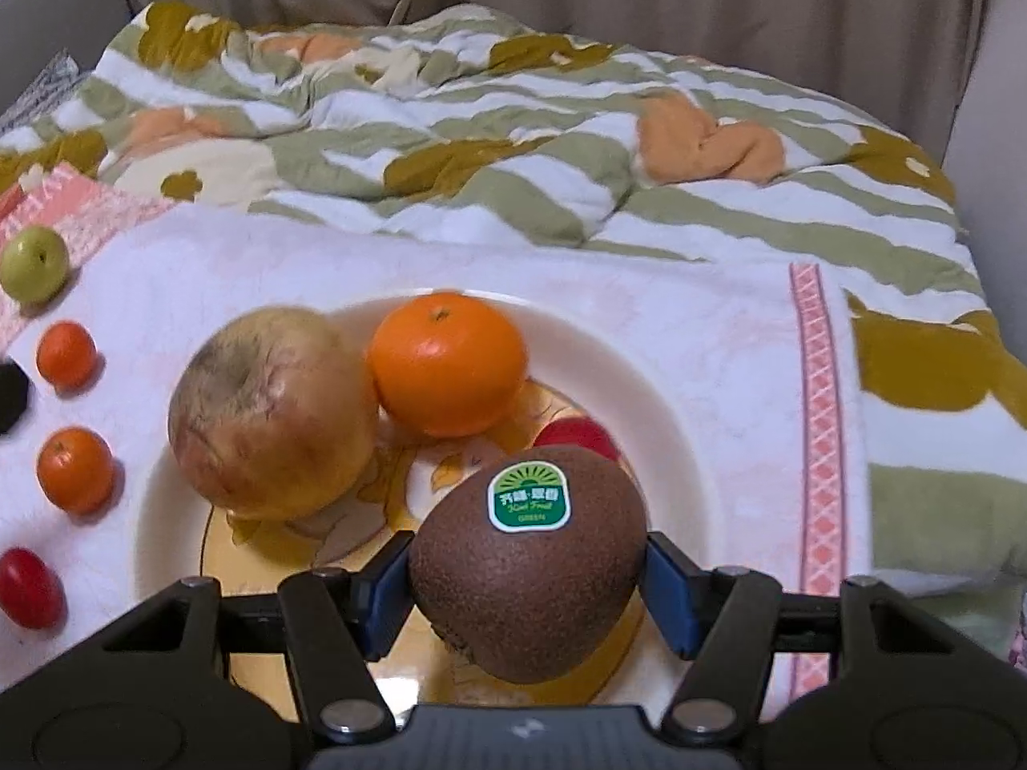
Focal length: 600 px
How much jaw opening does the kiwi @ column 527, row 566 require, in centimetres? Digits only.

5.5

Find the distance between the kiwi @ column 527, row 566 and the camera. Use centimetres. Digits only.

11.4

